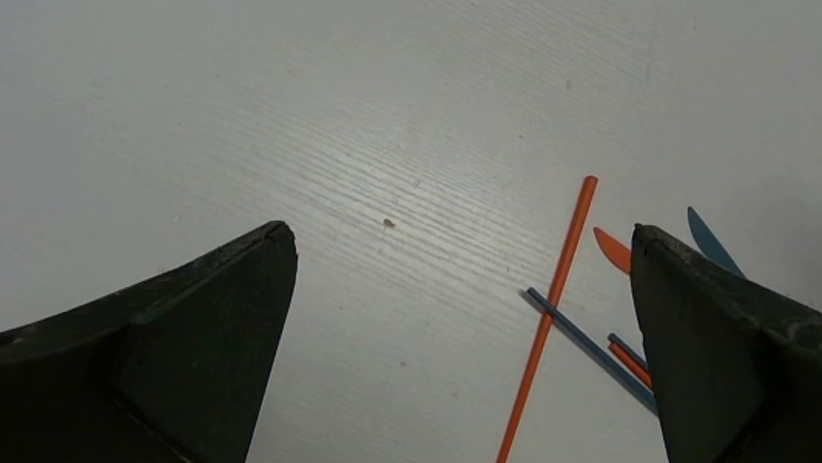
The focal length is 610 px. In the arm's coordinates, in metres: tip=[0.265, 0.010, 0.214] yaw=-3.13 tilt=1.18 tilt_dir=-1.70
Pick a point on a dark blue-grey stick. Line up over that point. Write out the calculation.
Dark blue-grey stick: at (566, 326)
Going straight down, the gripper lands at: (355, 294)
Error right in the picture ≈ 0.127 m
Error up in the picture ≈ -0.016 m
Picture right, in the arm's axes = (cos(yaw), sin(yaw)) = (cos(-3.13), sin(-3.13)) = (-1.000, -0.012)
Picture up, in the arm's axes = (-sin(yaw), cos(yaw)) = (0.012, -1.000)
Move = error right × picture right + error up × picture up = 0.127 × (-1.000, -0.012) + (-0.016) × (0.012, -1.000) = (-0.127, 0.014) m
Target = tip + move = (0.265, 0.010) + (-0.127, 0.014) = (0.138, 0.024) m
Length of the move = √((-0.127)² + 0.014²) = 0.128 m
Already lined up (within 0.02 m)? 0.128 ≥ 0.02, so no
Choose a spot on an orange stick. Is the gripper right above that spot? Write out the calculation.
Orange stick: at (588, 190)
Going straight down, the gripper lands at: (355, 294)
Error right in the picture ≈ 0.145 m
Error up in the picture ≈ 0.069 m
Picture right, in the arm's axes = (cos(yaw), sin(yaw)) = (cos(-3.13), sin(-3.13)) = (-1.000, -0.012)
Picture up, in the arm's axes = (-sin(yaw), cos(yaw)) = (0.012, -1.000)
Move = error right × picture right + error up × picture up = 0.145 × (-1.000, -0.012) + 0.069 × (0.012, -1.000) = (-0.144, -0.071) m
Target = tip + move = (0.265, 0.010) + (-0.144, -0.071) = (0.121, -0.061) m
Length of the move = √((-0.144)² + (-0.071)²) = 0.161 m
Lined up (within 0.02 m)? 0.161 ≥ 0.02, so no
